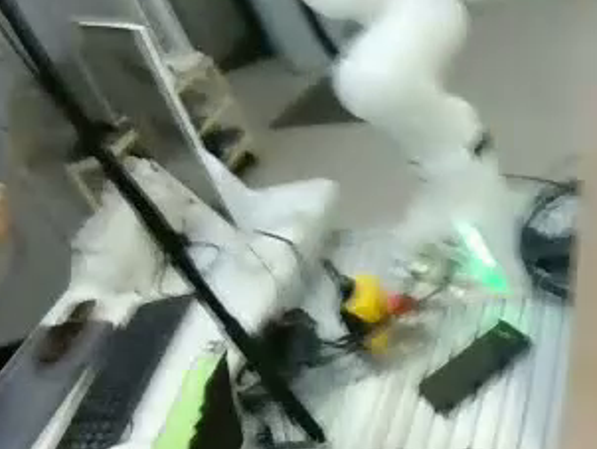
depth of the spot at (370, 115) (cm) = 92.3
depth of the spot at (366, 422) (cm) = 91.0
depth of the spot at (50, 345) (cm) = 127.6
depth of the spot at (457, 355) (cm) = 90.3
depth of the spot at (554, 374) (cm) = 81.4
depth of the spot at (560, 364) (cm) = 82.1
depth reading for the spot at (501, 30) (cm) = 352.7
